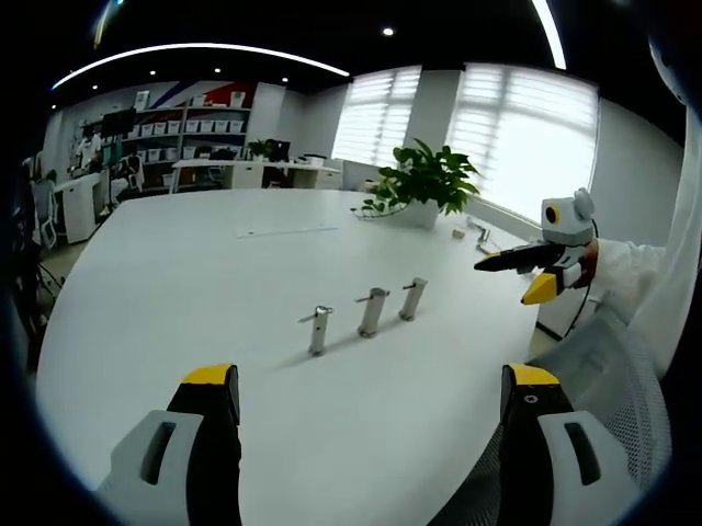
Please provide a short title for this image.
Gripper Facing Three Metal Cylinders

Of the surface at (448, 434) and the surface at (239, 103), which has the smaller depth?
the surface at (448, 434)

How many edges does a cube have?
A cube has twelve edges.

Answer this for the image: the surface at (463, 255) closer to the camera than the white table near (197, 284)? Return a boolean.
false

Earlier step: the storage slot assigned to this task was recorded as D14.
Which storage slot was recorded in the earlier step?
D14

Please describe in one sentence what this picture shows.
A wide-angle view from a gripper shows three upright metal cylinders with crosswise pins on a large white surface, with a leafy plant, windows, shelving and a second gripper device in an office-like room.

